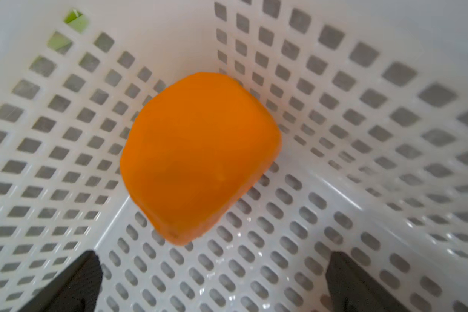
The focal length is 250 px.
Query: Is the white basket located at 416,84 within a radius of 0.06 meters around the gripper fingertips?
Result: no
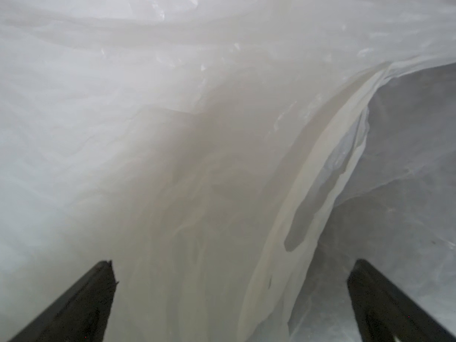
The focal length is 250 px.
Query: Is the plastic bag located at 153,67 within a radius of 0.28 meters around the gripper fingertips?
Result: yes
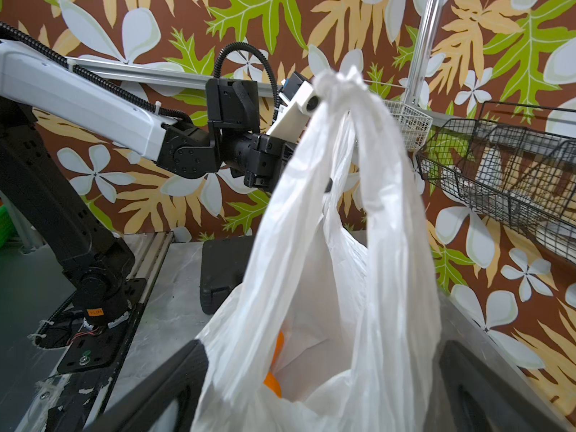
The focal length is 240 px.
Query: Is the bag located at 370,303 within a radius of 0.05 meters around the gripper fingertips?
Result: yes
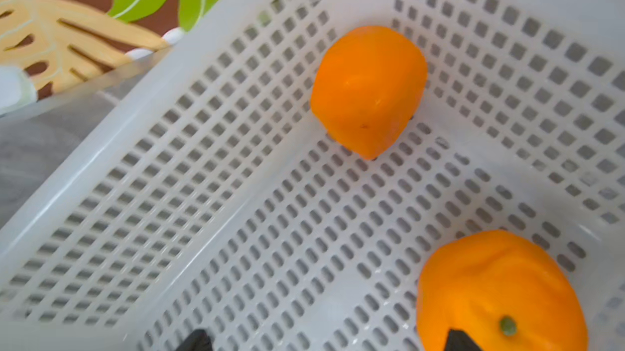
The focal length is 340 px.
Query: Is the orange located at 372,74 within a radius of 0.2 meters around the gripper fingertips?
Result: yes
